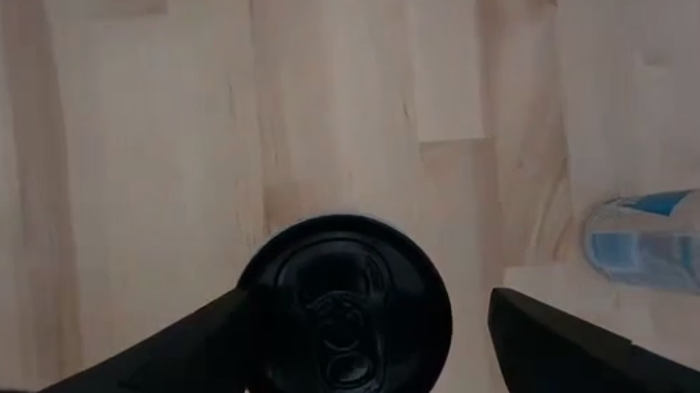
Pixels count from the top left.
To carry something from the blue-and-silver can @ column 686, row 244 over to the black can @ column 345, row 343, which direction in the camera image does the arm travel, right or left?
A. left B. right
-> A.
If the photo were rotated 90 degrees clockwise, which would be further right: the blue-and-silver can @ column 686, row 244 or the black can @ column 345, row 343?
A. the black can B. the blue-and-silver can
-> B.
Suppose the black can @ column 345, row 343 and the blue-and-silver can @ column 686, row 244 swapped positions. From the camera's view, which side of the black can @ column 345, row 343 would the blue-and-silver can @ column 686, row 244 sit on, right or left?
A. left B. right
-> A.
